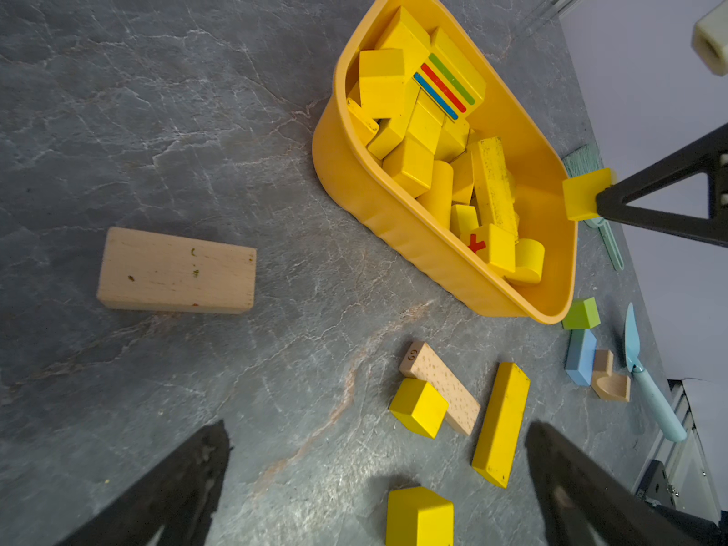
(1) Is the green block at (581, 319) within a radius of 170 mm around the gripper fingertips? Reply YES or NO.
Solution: NO
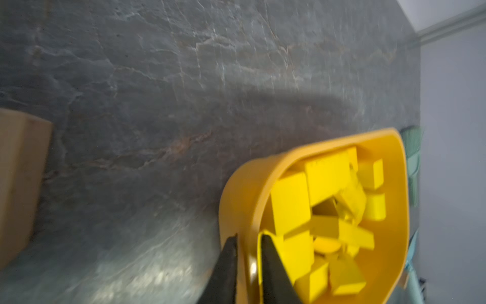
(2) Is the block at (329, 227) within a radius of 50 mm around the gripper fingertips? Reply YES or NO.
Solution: NO
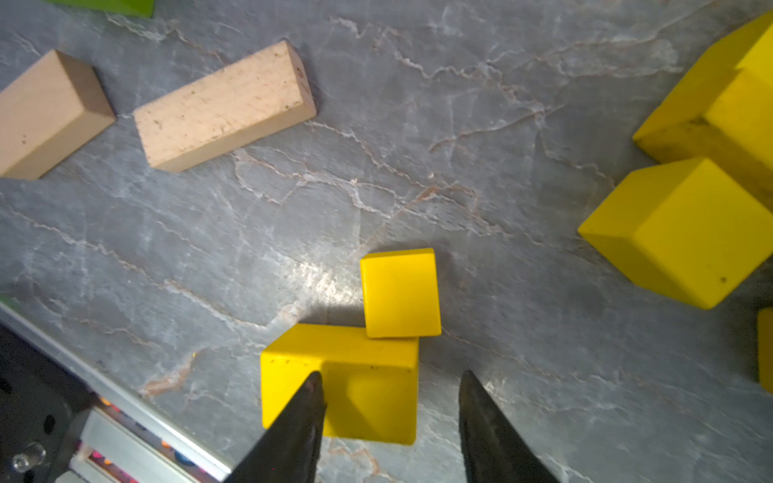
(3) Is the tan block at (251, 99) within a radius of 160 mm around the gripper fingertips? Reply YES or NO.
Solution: YES
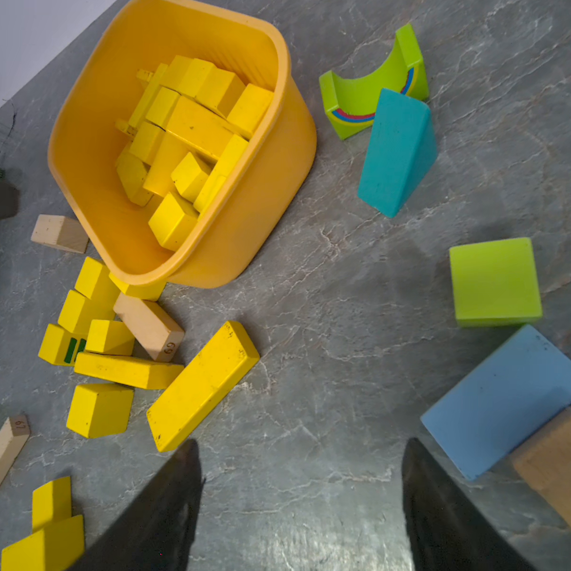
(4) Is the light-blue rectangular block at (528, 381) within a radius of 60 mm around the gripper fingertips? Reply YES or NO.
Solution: NO
